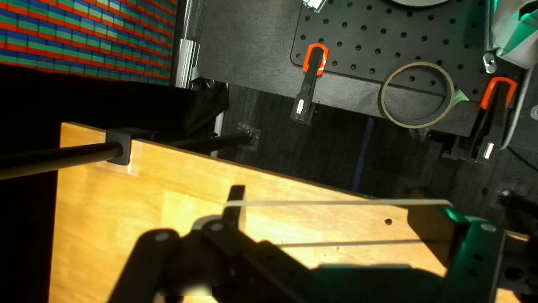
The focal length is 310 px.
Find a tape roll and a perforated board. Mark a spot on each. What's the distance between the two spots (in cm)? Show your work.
Tape roll: at (423, 122), depth ≈ 42.3 cm
Perforated board: at (380, 35), depth ≈ 42.4 cm
Difference across the image ≈ 13.4 cm
Depth difference = 42.4 − 42.3 = 0.1 cm
Straight-line distance = √(difference across the image² + depth difference²) = √(13.4² + 0.1²) = 13.4 cm
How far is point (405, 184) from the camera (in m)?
1.174
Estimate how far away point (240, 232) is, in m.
0.113
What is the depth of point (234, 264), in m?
0.095
